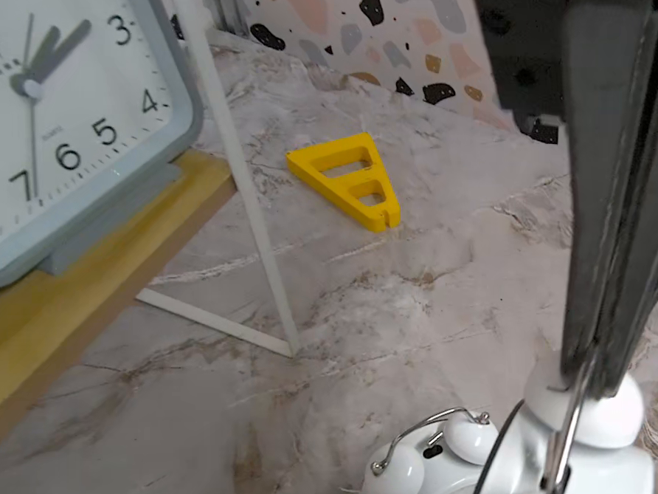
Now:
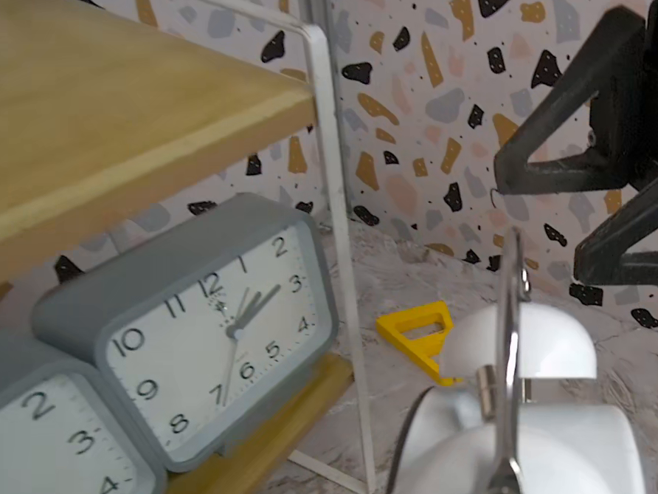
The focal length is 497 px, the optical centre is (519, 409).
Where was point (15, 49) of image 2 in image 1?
out of view
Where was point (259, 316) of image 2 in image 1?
[65, 69]
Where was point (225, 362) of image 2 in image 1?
[24, 136]
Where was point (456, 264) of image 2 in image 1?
[382, 93]
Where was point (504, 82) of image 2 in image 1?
out of view
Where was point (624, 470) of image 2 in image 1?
moved
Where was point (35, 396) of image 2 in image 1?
out of view
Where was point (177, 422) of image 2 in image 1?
out of view
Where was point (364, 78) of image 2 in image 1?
out of view
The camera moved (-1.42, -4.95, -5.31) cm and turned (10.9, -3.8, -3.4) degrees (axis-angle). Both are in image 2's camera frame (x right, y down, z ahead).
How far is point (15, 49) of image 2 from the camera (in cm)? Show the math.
In image 1: out of view, so can't triangulate
Depth by eye ≈ 20.4 cm
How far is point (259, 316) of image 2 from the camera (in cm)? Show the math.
In image 1: (65, 69)
Lens distortion: small, but non-square pixels can throw off triangulation
Depth by eye ≈ 29.6 cm
